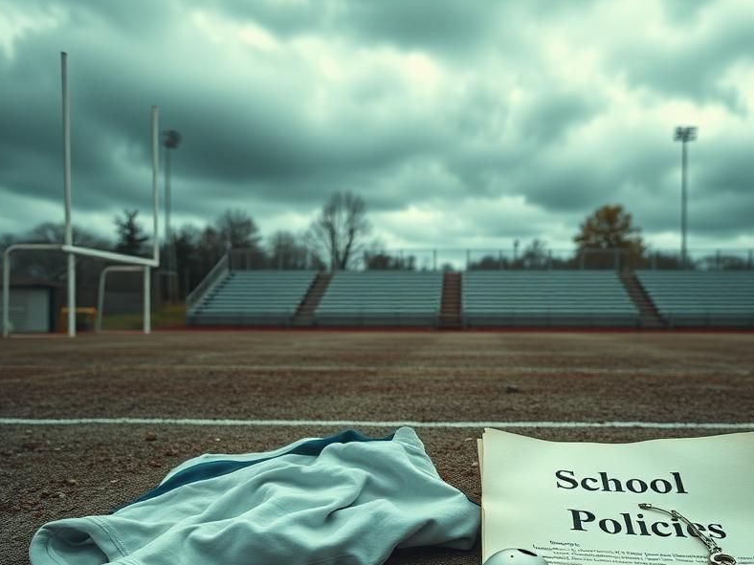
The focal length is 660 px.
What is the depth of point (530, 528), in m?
0.45
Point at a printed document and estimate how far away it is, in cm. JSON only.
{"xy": [661, 546], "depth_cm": 44.0}
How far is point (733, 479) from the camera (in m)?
0.48
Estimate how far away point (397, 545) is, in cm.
44.8
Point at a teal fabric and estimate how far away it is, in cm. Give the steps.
Position in the image: (260, 521)
Edge pixels: (33, 564), (456, 489)
Apparent size = √((456 − 33)² + (564 − 489)²) = 430 px
True size ≈ 28.9 cm
Depth = focal length × true size / apparent size = 660 × 28.9 / 430 = 44.4 cm
